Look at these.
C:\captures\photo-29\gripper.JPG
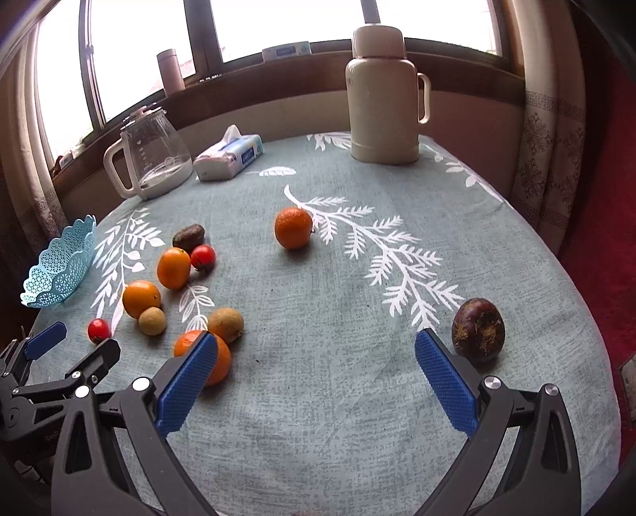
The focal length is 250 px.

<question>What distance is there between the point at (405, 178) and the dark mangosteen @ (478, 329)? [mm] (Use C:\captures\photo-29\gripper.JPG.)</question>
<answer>254 millimetres</answer>
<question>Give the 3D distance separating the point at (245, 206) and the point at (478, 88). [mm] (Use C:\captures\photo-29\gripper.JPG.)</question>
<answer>758 millimetres</answer>
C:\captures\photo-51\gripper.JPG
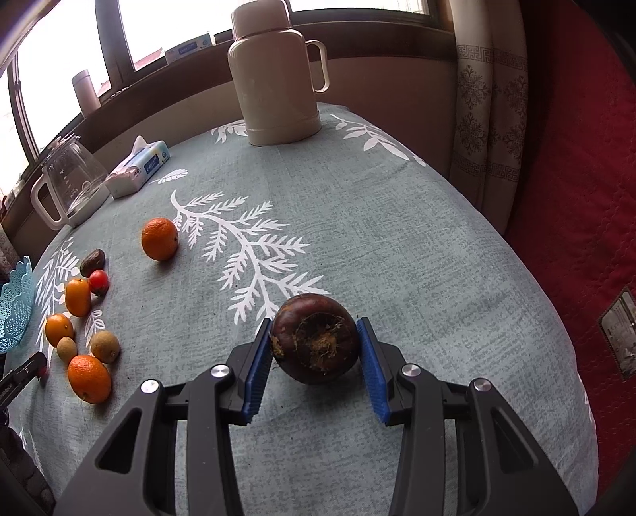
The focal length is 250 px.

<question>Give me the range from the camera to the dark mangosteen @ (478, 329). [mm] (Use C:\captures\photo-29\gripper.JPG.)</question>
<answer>122 millimetres</answer>
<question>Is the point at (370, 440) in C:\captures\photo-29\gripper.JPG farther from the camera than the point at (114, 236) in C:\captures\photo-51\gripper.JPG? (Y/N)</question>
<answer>N</answer>
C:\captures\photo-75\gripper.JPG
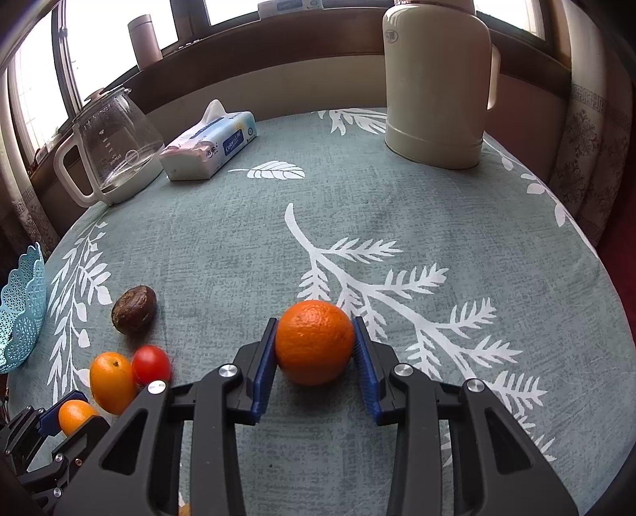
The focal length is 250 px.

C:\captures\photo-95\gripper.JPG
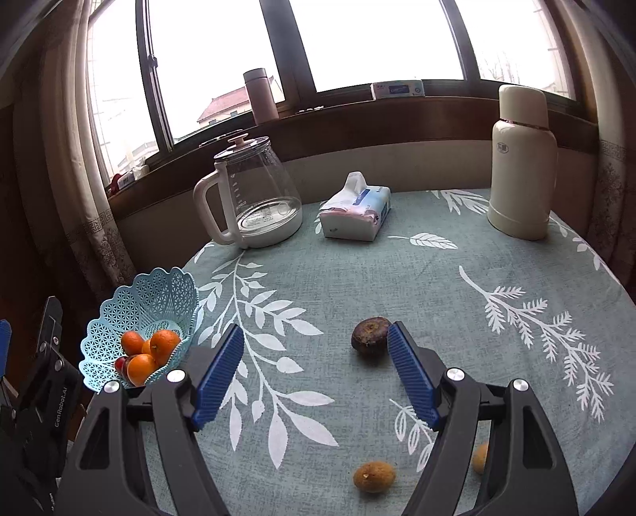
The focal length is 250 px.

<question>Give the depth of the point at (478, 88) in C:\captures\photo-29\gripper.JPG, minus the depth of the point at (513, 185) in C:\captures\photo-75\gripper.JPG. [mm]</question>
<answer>287 millimetres</answer>
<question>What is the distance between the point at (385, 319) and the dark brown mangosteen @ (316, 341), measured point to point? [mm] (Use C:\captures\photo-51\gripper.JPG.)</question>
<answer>51 millimetres</answer>
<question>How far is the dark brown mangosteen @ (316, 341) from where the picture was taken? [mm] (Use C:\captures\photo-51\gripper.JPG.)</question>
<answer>100 millimetres</answer>
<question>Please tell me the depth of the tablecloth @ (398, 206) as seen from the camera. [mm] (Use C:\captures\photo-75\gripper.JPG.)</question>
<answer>183 millimetres</answer>
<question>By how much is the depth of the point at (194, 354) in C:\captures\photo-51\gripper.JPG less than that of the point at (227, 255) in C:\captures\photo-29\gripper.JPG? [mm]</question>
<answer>114 millimetres</answer>
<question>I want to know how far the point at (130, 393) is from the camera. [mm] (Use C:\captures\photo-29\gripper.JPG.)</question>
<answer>56 millimetres</answer>
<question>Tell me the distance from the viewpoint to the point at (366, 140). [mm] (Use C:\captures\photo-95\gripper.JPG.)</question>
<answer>534 millimetres</answer>
